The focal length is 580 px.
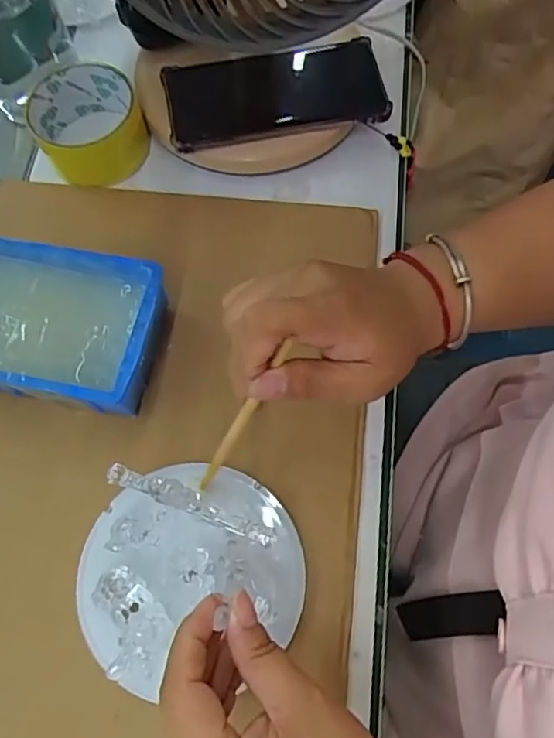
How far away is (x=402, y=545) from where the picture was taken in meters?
0.49

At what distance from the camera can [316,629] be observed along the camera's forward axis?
1.091 ft

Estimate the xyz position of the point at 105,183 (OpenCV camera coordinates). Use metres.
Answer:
(-0.136, -0.147, 0.464)

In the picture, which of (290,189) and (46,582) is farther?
(290,189)

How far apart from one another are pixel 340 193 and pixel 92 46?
0.27 meters

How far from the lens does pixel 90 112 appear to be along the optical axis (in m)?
0.49

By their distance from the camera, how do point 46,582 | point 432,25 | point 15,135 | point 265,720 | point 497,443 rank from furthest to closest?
point 432,25 > point 15,135 > point 497,443 > point 46,582 > point 265,720

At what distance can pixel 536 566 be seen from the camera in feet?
0.82

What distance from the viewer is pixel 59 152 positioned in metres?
0.44

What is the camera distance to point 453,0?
0.79m

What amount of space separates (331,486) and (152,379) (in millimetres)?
144

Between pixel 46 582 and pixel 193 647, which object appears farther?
pixel 46 582

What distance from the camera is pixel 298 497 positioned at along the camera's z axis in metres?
0.36

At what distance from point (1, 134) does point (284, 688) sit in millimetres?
470

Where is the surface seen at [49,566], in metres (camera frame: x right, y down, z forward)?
(-0.149, 0.130, 0.385)

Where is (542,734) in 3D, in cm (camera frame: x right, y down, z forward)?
(10.1, 14.0, 22.3)

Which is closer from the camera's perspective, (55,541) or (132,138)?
(55,541)

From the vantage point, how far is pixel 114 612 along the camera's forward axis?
32.5cm

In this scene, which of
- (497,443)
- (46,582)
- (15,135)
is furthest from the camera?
(15,135)

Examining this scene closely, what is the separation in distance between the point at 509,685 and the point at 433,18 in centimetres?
84.2

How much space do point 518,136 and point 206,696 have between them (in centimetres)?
93.3

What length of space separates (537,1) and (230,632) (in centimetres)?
87.7

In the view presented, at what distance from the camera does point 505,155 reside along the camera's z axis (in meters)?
0.93
